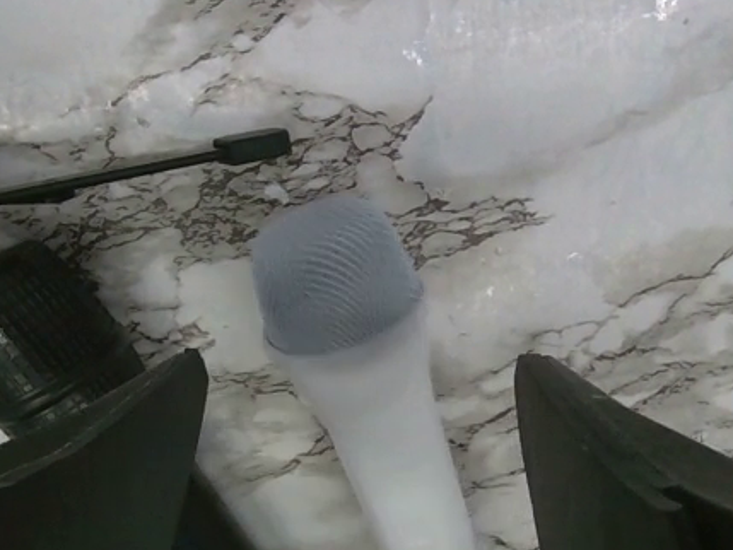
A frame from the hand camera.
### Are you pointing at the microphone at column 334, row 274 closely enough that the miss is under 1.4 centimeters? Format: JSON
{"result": false}

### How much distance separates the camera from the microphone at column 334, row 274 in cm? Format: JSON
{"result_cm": 20.7}

